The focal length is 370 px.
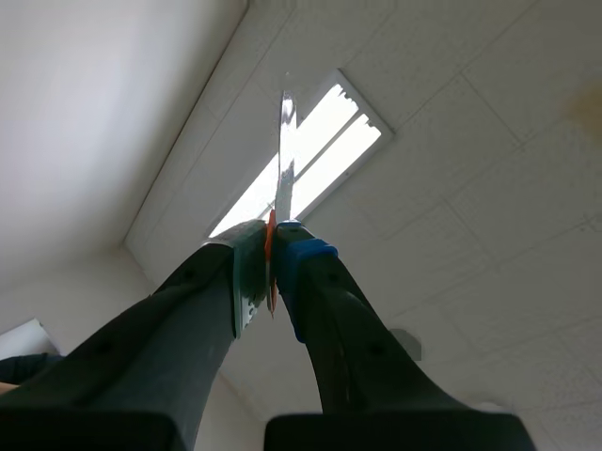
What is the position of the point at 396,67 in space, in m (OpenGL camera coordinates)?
(0.279, 0.488, -1.140)

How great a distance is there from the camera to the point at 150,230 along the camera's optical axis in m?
2.231

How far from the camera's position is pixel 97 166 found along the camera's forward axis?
159.9cm

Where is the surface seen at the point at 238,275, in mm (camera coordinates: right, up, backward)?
(-19, -14, -101)

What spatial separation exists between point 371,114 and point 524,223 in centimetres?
58.7

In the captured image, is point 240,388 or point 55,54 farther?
point 240,388

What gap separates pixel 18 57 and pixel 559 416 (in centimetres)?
201.9

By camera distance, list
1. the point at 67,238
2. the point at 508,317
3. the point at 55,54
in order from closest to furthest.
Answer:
the point at 55,54 → the point at 508,317 → the point at 67,238

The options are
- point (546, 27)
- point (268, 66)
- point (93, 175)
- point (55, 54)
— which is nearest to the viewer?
point (546, 27)

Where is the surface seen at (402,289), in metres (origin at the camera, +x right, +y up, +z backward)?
(0.366, -0.255, -1.415)

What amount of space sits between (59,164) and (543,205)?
5.611 ft

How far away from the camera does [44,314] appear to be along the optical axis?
204.0 centimetres

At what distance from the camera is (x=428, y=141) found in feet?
3.830

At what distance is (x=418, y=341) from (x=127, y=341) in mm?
1544

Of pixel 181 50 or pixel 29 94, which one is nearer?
pixel 29 94

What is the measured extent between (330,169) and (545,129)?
688 mm

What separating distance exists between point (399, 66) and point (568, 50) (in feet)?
1.432

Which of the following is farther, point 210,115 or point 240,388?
point 240,388

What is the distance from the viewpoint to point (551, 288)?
1124 mm

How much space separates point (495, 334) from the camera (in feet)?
4.197

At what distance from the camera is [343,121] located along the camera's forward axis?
50.90 inches

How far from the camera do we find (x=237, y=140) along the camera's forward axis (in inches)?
62.67

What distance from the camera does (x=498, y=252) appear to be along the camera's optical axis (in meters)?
1.173
